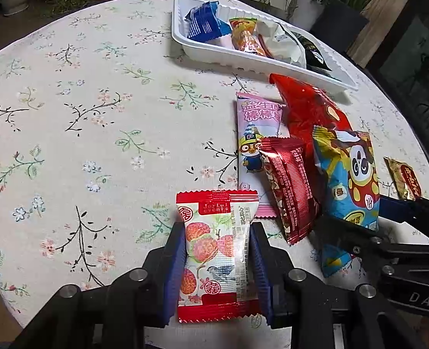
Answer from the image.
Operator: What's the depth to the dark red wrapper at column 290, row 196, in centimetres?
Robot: approx. 16.6 centimeters
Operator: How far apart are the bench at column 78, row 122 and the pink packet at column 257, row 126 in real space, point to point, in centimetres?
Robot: approx. 15.6 centimeters
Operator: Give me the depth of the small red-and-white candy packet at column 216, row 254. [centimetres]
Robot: approx. 11.2 centimeters
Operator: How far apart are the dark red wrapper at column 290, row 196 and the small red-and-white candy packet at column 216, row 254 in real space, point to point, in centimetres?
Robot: approx. 8.0 centimeters
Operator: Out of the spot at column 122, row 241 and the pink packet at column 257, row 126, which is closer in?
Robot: the spot at column 122, row 241
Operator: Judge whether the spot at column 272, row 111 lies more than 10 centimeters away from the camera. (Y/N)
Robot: Y
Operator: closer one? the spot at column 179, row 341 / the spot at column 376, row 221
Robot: the spot at column 179, row 341
